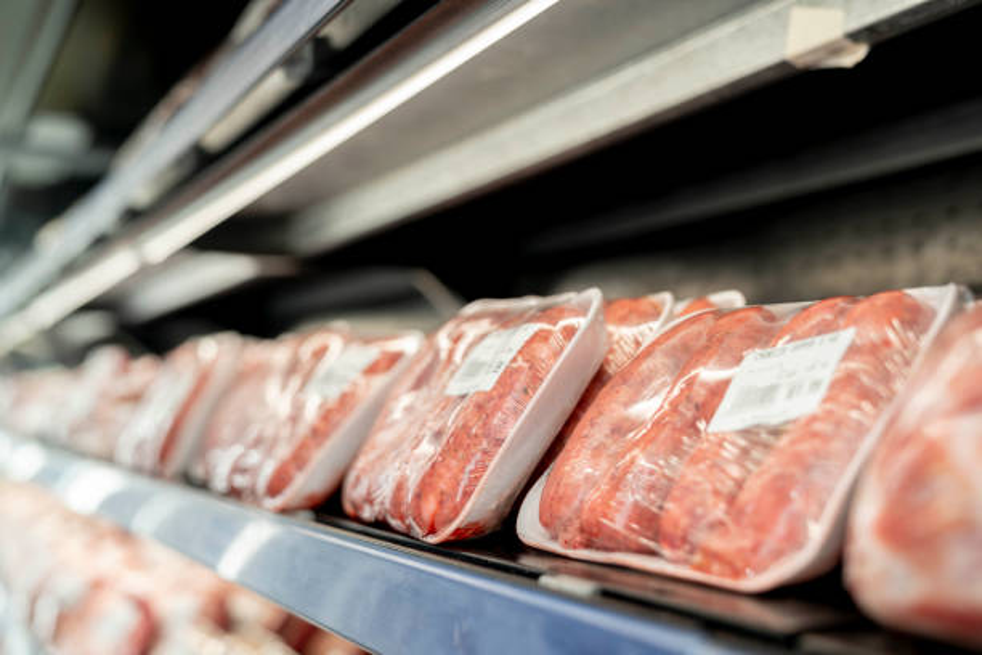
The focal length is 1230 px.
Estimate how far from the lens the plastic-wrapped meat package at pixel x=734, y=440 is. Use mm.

574 millimeters.

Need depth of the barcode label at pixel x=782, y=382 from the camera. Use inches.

23 inches.

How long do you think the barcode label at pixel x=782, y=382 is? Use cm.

8 centimeters.

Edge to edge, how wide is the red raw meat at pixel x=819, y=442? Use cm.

3 centimeters.

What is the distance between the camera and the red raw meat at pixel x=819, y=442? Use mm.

537 millimeters.

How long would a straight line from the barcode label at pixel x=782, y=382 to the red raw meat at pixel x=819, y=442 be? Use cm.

5 centimeters.

